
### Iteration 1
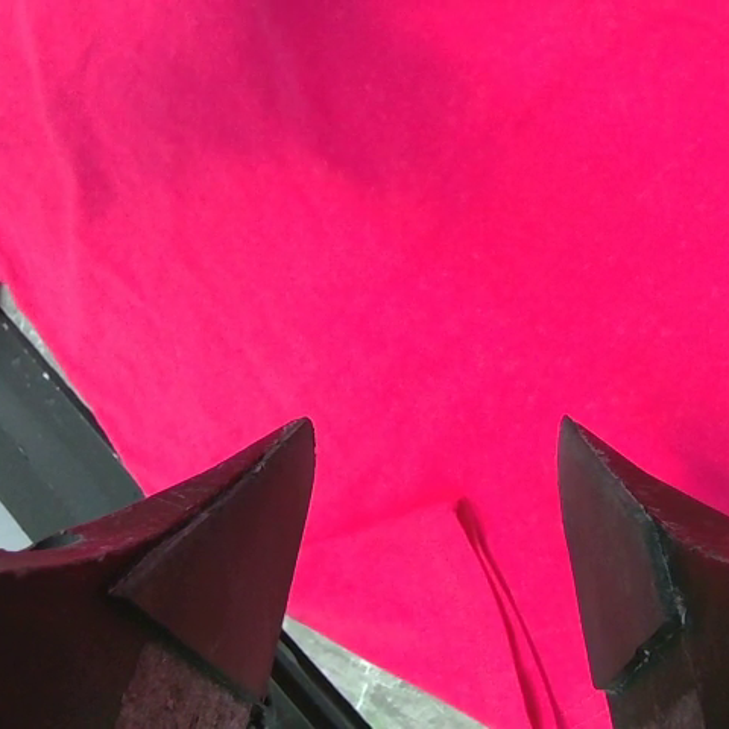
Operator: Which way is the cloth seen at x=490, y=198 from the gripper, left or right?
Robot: right

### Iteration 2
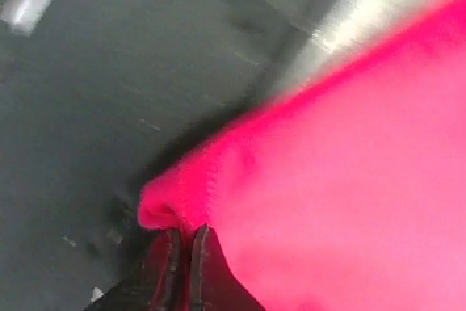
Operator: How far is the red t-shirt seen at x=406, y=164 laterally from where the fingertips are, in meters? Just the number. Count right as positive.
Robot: 0.066
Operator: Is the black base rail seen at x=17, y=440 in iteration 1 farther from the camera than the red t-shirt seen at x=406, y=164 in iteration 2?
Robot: yes

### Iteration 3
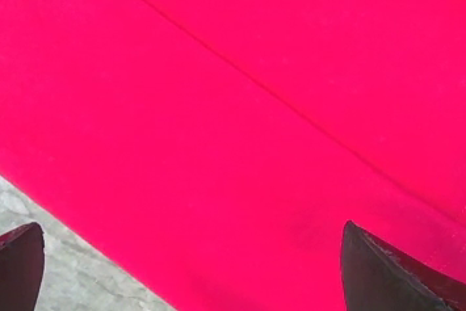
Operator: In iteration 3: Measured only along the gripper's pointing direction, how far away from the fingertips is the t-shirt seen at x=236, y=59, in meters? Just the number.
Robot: 0.108
